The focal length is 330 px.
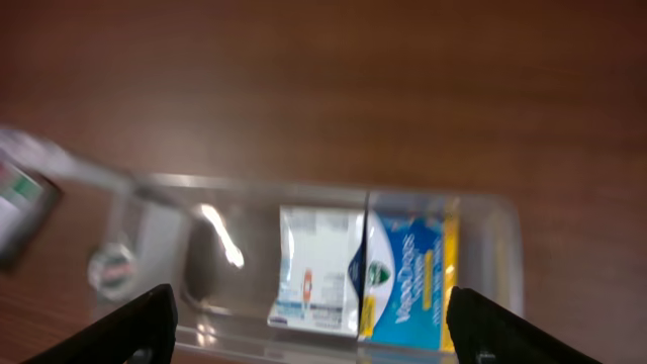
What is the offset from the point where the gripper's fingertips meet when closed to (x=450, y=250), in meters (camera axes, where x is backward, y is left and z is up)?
(-0.196, -0.116, -0.027)

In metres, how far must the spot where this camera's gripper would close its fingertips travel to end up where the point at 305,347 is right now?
0.265

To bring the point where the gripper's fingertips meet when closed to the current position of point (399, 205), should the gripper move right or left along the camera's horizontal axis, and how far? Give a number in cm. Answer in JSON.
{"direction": "right", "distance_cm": 8.3}

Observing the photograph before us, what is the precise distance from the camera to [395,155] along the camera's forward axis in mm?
356

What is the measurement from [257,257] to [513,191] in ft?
0.894

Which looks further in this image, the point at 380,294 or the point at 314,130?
the point at 314,130

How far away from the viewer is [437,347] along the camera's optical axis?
274 mm

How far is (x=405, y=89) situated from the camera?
0.373 m

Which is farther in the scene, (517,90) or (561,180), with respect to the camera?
(517,90)

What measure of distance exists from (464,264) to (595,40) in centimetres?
28.1

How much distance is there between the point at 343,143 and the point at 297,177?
64 mm

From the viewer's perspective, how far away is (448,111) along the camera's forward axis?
0.358 meters

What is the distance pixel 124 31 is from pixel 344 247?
440 millimetres

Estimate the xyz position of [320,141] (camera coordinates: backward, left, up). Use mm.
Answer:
(-374, 0, 45)

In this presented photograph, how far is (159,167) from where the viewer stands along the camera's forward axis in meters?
0.402

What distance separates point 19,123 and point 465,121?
0.590 m

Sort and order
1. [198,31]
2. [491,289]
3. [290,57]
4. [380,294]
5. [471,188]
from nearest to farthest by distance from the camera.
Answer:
[380,294] < [491,289] < [471,188] < [290,57] < [198,31]

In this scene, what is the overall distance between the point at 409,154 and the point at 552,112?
0.152 metres

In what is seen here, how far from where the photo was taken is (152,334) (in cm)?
8.0

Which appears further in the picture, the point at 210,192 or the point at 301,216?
the point at 210,192

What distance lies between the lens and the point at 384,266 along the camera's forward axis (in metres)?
0.293

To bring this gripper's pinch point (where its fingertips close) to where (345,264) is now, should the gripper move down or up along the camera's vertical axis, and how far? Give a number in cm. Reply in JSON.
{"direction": "down", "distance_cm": 4.0}

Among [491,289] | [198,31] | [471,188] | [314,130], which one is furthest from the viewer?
[198,31]

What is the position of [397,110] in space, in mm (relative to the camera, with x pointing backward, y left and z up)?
(-368, -87, 79)

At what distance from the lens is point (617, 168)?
1.037ft

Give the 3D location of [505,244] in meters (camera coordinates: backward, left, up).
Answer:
(-0.317, -0.180, -0.062)

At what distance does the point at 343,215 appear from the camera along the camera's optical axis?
1.011 feet
